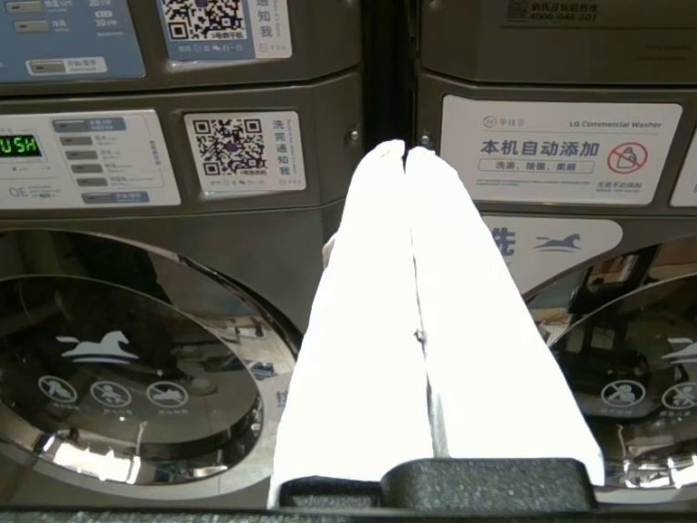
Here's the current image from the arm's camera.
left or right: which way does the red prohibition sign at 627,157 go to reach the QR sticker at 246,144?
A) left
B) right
A
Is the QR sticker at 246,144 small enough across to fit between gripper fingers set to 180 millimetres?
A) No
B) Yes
B
